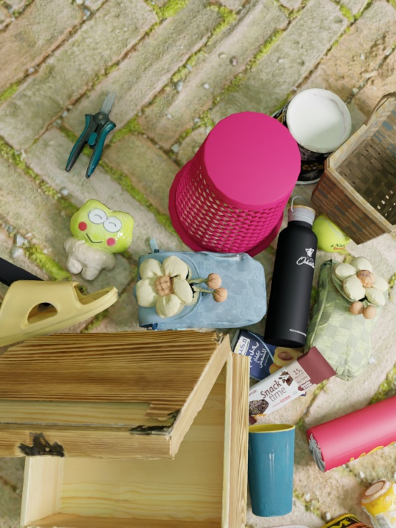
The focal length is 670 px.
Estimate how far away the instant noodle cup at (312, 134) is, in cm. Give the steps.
Edges: (288, 101), (317, 181)
True size parallel to the image plane ≈ 13.4 cm
Apparent size = √((317 - 288)² + (181 - 101)²) = 85 px
Distance from the camera = focal length · true size / apparent size = 670 · 13.4 / 85 = 105.6 cm
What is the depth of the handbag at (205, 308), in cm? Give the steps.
Edges: (138, 307), (266, 310)
True size parallel to the image plane ≈ 18.5 cm
Apparent size = √((266 - 138)² + (310 - 307)²) = 128 px
Distance from the camera = focal length · true size / apparent size = 670 · 18.5 / 128 = 96.8 cm
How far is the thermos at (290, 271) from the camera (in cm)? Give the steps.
Edges: (298, 196), (280, 346)
True size parallel to the image plane ≈ 22.7 cm
Apparent size = √((298 - 280)² + (346 - 196)²) = 151 px
Distance from the camera = focal length · true size / apparent size = 670 · 22.7 / 151 = 100.7 cm
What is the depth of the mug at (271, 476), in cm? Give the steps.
Edges: (271, 423), (270, 516)
True size parallel to the image plane ≈ 13.6 cm
Apparent size = √((271 - 270)² + (516 - 423)²) = 93 px
Distance from the camera = focal length · true size / apparent size = 670 · 13.6 / 93 = 98.0 cm
